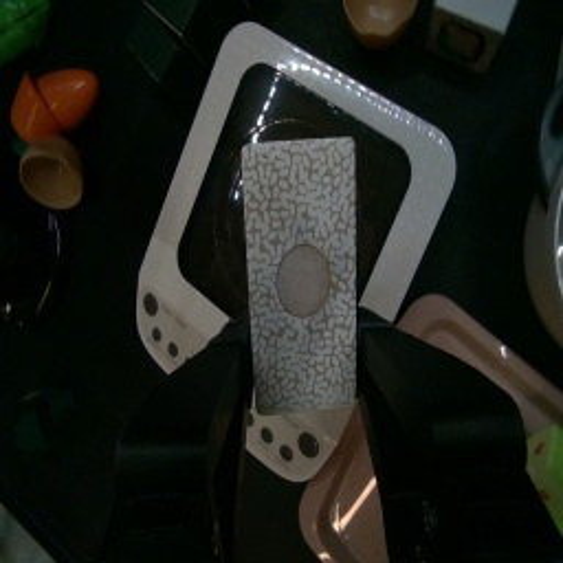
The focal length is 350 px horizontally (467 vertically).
depth of the black cooking plate at pixel (203, 137)
I need it in centimeters. Use a full sentence. Not visible? Then just say "unknown".
=> The estimated depth of the black cooking plate at pixel (203, 137) from the camera is 23.3 cm.
Give the pixel coordinates of the pink plate. Not visible? Then just say "unknown".
=> (346, 495)
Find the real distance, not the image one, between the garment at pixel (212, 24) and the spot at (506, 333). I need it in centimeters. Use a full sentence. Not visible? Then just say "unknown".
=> unknown
Depth to the spot at (163, 38), please. I need it in centimeters. Use a full sentence.
=> The camera sees the spot at (163, 38) at a depth of 23.7 cm.
Report the point-to-point distance between the spot at (295, 119) and the spot at (473, 117). I need it in centimeters. Use a full sentence.
=> The straight-line distance between the spot at (295, 119) and the spot at (473, 117) is 11.5 cm.
